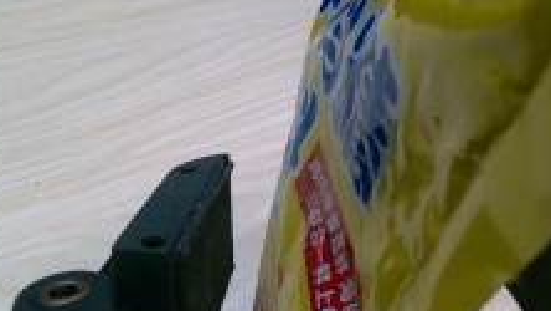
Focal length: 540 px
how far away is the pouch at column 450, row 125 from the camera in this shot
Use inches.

1.7

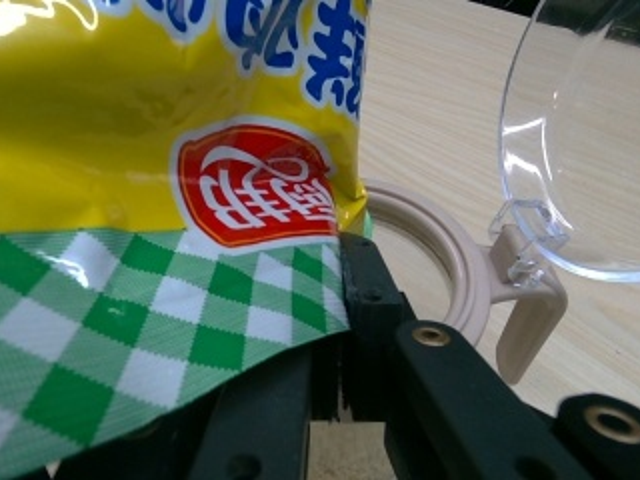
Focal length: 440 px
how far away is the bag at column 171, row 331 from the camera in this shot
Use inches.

2.5

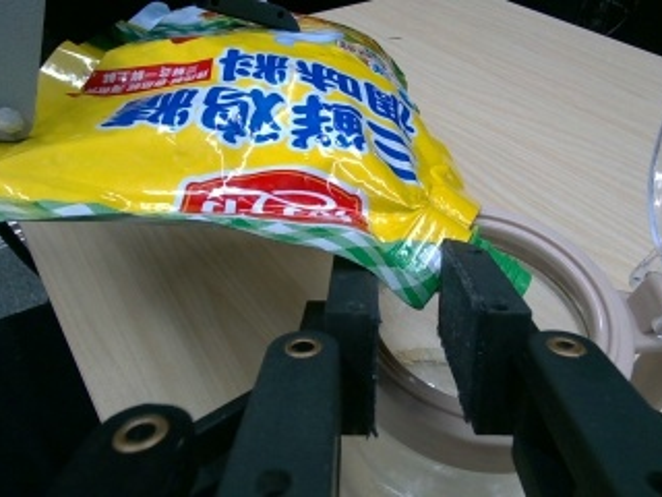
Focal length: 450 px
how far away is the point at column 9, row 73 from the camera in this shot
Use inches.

4.1

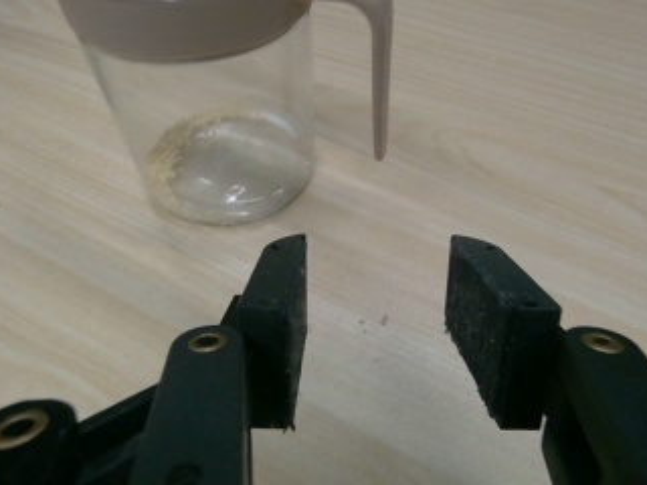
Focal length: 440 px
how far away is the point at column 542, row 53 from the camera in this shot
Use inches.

10.8

